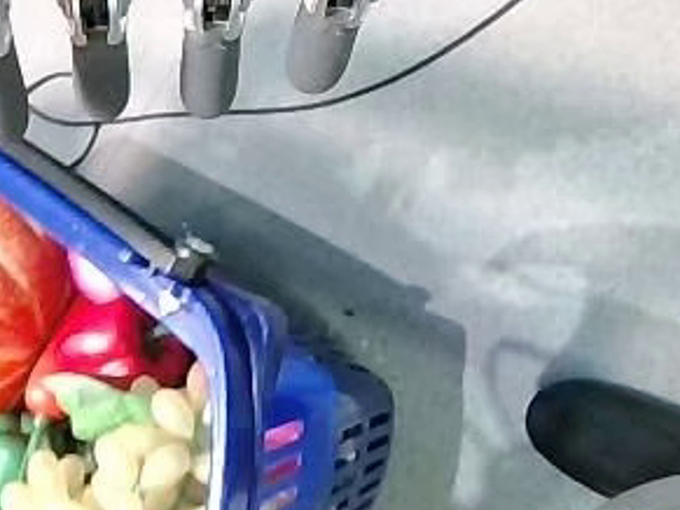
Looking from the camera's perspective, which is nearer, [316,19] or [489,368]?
[316,19]

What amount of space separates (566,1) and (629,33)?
0.05 meters

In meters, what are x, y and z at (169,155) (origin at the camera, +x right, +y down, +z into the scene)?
(-0.177, -0.105, 0.767)

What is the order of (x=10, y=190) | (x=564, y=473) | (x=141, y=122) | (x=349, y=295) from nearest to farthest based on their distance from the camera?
1. (x=10, y=190)
2. (x=564, y=473)
3. (x=349, y=295)
4. (x=141, y=122)

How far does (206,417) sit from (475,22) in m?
0.41

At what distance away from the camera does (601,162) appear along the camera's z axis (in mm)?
608

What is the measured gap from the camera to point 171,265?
0.28m

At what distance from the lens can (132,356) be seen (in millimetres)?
446

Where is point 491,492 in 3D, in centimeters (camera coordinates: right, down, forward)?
(10.9, 17.9, 60.0)

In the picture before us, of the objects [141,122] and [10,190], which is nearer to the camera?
[10,190]

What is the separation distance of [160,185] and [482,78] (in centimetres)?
32.4

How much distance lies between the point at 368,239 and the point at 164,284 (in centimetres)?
38.7

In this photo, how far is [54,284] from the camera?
505mm

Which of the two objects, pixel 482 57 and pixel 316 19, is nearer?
pixel 316 19

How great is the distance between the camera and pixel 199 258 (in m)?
0.29

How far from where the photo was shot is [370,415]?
0.51 meters

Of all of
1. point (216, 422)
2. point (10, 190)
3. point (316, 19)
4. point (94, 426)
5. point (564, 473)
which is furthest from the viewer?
point (564, 473)

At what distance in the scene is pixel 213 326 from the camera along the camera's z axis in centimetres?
27.7

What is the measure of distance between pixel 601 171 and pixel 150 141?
1.390 feet

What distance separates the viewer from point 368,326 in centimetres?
65.2

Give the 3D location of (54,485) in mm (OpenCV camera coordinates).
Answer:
(-168, 139, 416)

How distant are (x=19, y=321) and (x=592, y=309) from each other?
16.13 inches

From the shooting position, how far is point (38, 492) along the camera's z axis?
1.347ft
